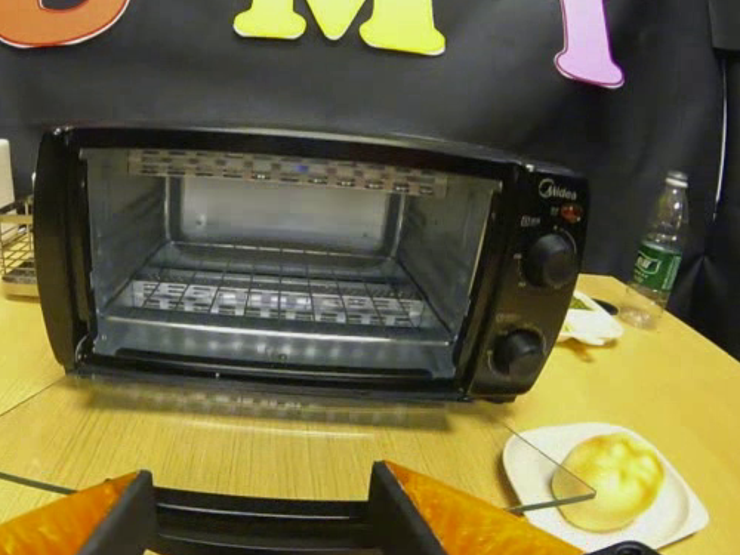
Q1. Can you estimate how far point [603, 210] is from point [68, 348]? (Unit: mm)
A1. About 850 mm apart.

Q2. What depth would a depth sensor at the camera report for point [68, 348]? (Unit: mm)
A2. It's roughly 252 mm from the lens.

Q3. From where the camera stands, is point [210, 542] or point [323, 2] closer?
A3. The nearer one is point [210, 542].

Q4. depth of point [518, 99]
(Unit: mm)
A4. 701 mm.

